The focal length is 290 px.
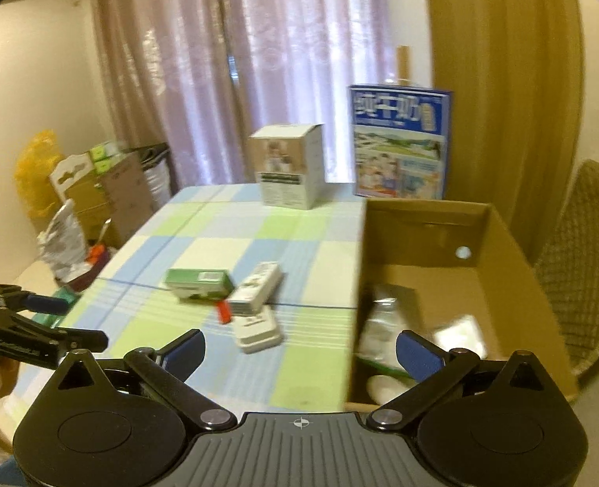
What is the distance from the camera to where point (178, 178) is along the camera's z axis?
1764 millimetres

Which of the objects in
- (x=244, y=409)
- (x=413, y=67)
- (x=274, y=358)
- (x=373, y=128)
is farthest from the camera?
(x=413, y=67)

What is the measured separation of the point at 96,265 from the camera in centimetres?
99.7

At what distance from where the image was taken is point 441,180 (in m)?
0.57

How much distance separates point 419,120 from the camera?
52.7 centimetres

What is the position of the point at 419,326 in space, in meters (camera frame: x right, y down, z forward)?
(0.149, 0.101, 0.330)

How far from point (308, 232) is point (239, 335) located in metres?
0.30

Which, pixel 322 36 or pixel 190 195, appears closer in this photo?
pixel 190 195

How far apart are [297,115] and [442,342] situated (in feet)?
4.74

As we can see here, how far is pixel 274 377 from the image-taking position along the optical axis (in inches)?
13.53

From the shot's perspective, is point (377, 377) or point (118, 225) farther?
point (118, 225)

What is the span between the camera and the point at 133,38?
1.26 meters

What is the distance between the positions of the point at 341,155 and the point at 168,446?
5.306 feet

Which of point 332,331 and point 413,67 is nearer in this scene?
point 332,331

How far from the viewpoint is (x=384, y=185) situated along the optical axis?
2.166 feet

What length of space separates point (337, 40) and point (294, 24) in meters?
0.24

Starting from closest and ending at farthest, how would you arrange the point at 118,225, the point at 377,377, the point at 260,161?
the point at 377,377, the point at 260,161, the point at 118,225

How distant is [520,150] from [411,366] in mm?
826

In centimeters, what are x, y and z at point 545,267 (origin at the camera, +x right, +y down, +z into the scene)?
(74.8, 5.8, 65.7)

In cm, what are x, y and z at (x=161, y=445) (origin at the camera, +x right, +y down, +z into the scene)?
(-2.7, 3.9, 4.2)

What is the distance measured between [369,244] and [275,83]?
1280 mm

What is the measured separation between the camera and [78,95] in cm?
136.4

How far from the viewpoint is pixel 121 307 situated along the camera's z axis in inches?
18.77
